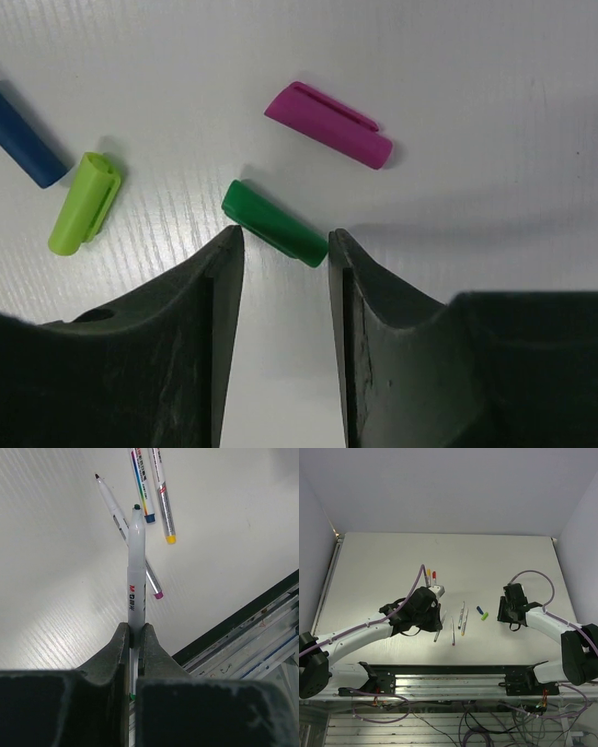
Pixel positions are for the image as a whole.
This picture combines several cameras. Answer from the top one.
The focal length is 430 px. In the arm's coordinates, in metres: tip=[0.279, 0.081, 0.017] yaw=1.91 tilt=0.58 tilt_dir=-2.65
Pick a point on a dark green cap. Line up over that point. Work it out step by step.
Dark green cap: pixel (273, 222)
Spot straight below the gripper: (294, 228)
Error right in the picture ≈ -0.008 m
Error up in the picture ≈ 0.003 m
Picture right, in the arm's axes = (cos(yaw), sin(yaw)) = (cos(1.91), sin(1.91)) = (-0.333, 0.943)
Picture up, in the arm's axes = (-sin(yaw), cos(yaw)) = (-0.943, -0.333)
Move = error right × picture right + error up × picture up = -0.008 × (-0.333, 0.943) + 0.003 × (-0.943, -0.333) = (0.000, -0.009) m
Target = tip + move = (0.279, 0.081) + (0.000, -0.009) = (0.279, 0.072) m
Distance to move = √(0.000² + (-0.009)²) = 0.009 m
Lined up before moving (within 0.02 m)? 0.009 < 0.02, so yes
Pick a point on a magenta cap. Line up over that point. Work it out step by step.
Magenta cap: pixel (328, 126)
Spot straight below the gripper: (294, 228)
Error right in the picture ≈ 0.011 m
Error up in the picture ≈ 0.037 m
Picture right, in the arm's axes = (cos(yaw), sin(yaw)) = (cos(1.91), sin(1.91)) = (-0.333, 0.943)
Picture up, in the arm's axes = (-sin(yaw), cos(yaw)) = (-0.943, -0.333)
Move = error right × picture right + error up × picture up = 0.011 × (-0.333, 0.943) + 0.037 × (-0.943, -0.333) = (-0.039, -0.002) m
Target = tip + move = (0.279, 0.081) + (-0.039, -0.002) = (0.240, 0.079) m
Distance to move = √((-0.039)² + (-0.002)²) = 0.039 m
Lined up before moving (within 0.02 m)? 0.039 ≥ 0.02, so no
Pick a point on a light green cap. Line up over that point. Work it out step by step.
Light green cap: pixel (85, 202)
Spot straight below the gripper: (294, 228)
Error right in the picture ≈ -0.075 m
Error up in the picture ≈ 0.007 m
Picture right, in the arm's axes = (cos(yaw), sin(yaw)) = (cos(1.91), sin(1.91)) = (-0.333, 0.943)
Picture up, in the arm's axes = (-sin(yaw), cos(yaw)) = (-0.943, -0.333)
Move = error right × picture right + error up × picture up = -0.075 × (-0.333, 0.943) + 0.007 × (-0.943, -0.333) = (0.018, -0.073) m
Target = tip + move = (0.279, 0.081) + (0.018, -0.073) = (0.297, 0.008) m
Distance to move = √(0.018² + (-0.073)²) = 0.075 m
Lined up before moving (within 0.02 m)? 0.075 ≥ 0.02, so no
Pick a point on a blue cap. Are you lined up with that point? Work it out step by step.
Blue cap: pixel (10, 131)
Spot straight below the gripper: (294, 228)
Error right in the picture ≈ -0.097 m
Error up in the picture ≈ 0.033 m
Picture right, in the arm's axes = (cos(yaw), sin(yaw)) = (cos(1.91), sin(1.91)) = (-0.333, 0.943)
Picture up, in the arm's axes = (-sin(yaw), cos(yaw)) = (-0.943, -0.333)
Move = error right × picture right + error up × picture up = -0.097 × (-0.333, 0.943) + 0.033 × (-0.943, -0.333) = (0.001, -0.102) m
Target = tip + move = (0.279, 0.081) + (0.001, -0.102) = (0.280, -0.021) m
Distance to move = √(0.001² + (-0.102)²) = 0.102 m
Lined up (within 0.02 m)? 0.102 ≥ 0.02, so no
